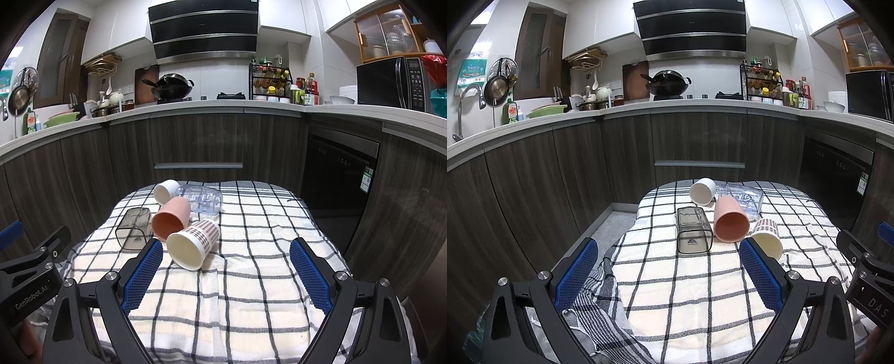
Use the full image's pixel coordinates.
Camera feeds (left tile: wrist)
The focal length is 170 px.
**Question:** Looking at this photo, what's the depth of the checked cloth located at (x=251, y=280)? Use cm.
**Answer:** The estimated depth of the checked cloth located at (x=251, y=280) from the camera is 26.2cm.

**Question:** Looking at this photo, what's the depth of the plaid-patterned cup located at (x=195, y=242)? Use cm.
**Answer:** The estimated depth of the plaid-patterned cup located at (x=195, y=242) from the camera is 26.0cm.

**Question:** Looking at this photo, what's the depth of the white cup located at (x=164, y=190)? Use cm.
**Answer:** The estimated depth of the white cup located at (x=164, y=190) from the camera is 47.0cm.

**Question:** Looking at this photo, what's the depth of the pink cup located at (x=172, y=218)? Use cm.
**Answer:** The estimated depth of the pink cup located at (x=172, y=218) from the camera is 36.0cm.

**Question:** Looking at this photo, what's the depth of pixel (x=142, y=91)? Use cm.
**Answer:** The estimated depth of pixel (x=142, y=91) from the camera is 134.4cm.

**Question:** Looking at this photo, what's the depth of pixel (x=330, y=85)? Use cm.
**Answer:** The estimated depth of pixel (x=330, y=85) from the camera is 87.2cm.

